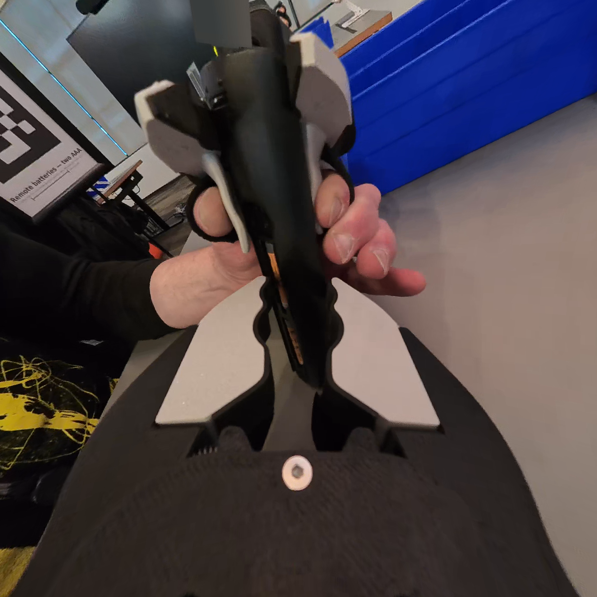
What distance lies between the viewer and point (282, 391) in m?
0.191

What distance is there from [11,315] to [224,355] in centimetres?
34.7

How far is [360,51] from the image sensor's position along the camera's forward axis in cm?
33.9

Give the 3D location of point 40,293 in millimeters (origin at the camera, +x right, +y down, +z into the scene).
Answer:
(-293, -5, 285)

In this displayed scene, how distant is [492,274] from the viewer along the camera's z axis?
0.170m

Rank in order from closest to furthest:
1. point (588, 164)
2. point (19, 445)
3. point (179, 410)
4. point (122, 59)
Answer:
point (179, 410)
point (588, 164)
point (19, 445)
point (122, 59)

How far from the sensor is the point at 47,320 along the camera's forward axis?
293 mm

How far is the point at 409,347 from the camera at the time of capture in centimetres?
8.5

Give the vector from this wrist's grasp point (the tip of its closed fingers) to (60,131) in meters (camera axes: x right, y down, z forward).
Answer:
(-0.539, -0.370, 0.423)

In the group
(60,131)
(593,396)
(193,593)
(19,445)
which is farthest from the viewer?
(60,131)

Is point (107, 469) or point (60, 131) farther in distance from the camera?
point (60, 131)

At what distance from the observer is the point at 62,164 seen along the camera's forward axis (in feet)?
1.899

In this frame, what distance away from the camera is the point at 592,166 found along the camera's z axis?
184mm

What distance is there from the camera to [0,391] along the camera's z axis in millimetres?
231

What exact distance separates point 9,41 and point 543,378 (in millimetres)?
6519

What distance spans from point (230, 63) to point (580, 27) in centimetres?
28.6

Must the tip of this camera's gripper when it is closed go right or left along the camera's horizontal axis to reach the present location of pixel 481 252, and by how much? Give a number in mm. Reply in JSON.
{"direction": "right", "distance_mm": 134}

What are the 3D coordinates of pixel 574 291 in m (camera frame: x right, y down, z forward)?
(0.157, -0.004, 0.142)

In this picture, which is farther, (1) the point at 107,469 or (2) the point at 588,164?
(2) the point at 588,164

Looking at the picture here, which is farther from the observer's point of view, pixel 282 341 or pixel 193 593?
pixel 282 341

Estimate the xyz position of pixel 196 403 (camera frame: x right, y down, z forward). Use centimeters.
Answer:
(-2.7, 2.8, 6.6)

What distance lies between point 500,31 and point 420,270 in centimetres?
18.2

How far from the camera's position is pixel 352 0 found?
342.5cm

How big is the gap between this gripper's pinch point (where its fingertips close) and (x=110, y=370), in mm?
326

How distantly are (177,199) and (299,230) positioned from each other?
4.771 metres

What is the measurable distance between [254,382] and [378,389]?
0.115 feet

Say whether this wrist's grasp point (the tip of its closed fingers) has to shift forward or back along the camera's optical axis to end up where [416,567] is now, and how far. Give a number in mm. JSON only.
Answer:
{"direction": "back", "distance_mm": 105}
